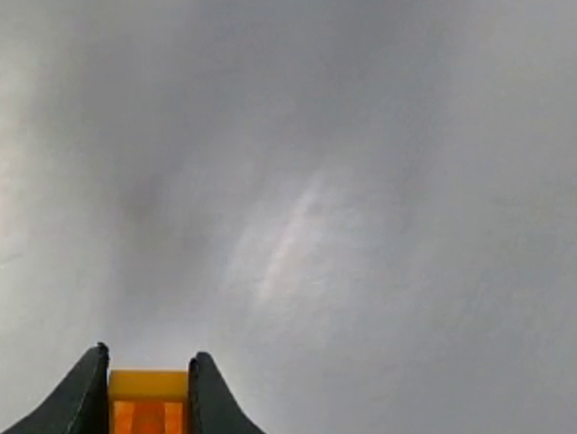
Could you estimate how far point x=204, y=53 is from the camera? Tell me briefly.
Looks like 7.1 inches.
What is the distance between point x=82, y=55 and point x=531, y=257, measured point to point? Tell me briefly.
approx 5.0 inches
camera to point x=414, y=267 distance pls
Answer in a sentence.
Point x=414, y=267 sits about 8.1 inches away.
Where along the depth axis is point x=280, y=156, counting from the camera? Tell me briefly.
7.5 inches, roughly.
